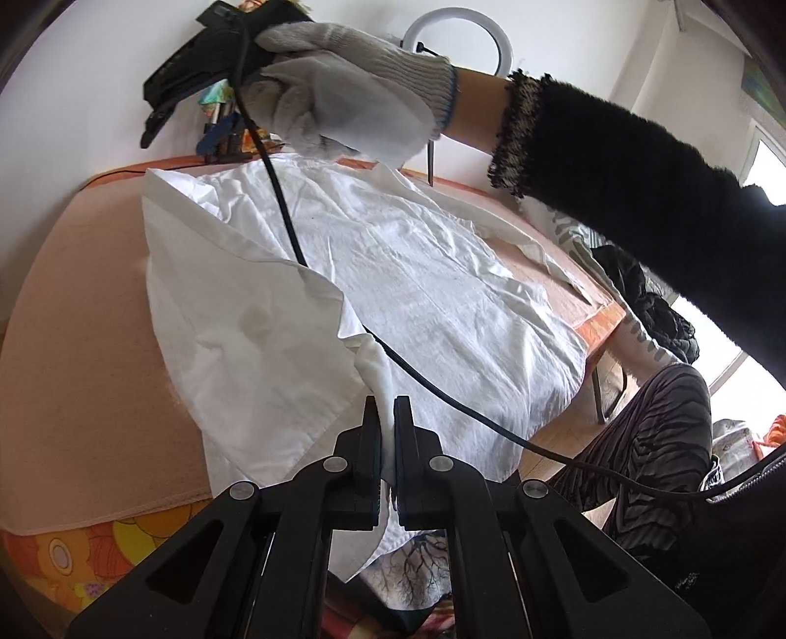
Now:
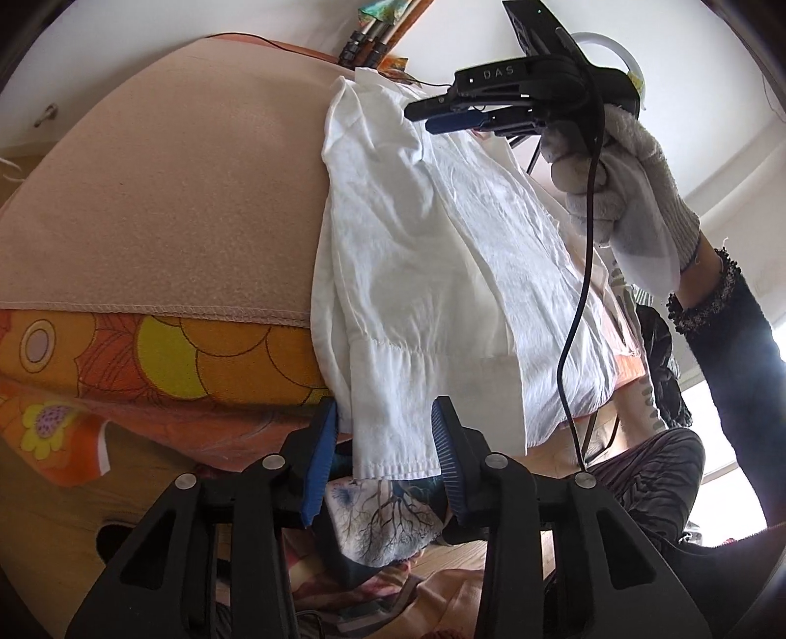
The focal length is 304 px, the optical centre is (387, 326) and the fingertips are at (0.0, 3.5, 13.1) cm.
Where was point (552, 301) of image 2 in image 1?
[475, 326]
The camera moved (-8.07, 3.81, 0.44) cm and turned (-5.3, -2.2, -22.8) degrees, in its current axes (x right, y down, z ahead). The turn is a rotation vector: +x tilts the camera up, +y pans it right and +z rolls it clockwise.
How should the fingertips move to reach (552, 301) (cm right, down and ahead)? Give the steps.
Same point in image 1: (475, 326)
Lens distortion: too large to triangulate
Depth by eye ≈ 29.8 cm
Right of the camera ≈ 18.2 cm
Down from the camera ≈ -2.7 cm
From the fingertips = (right, down, depth) - fingertips = (18.2, -2.7, 29.8) - (0.0, 3.5, 13.1) = (18.2, -6.2, 16.7) cm
Between the fingers? no
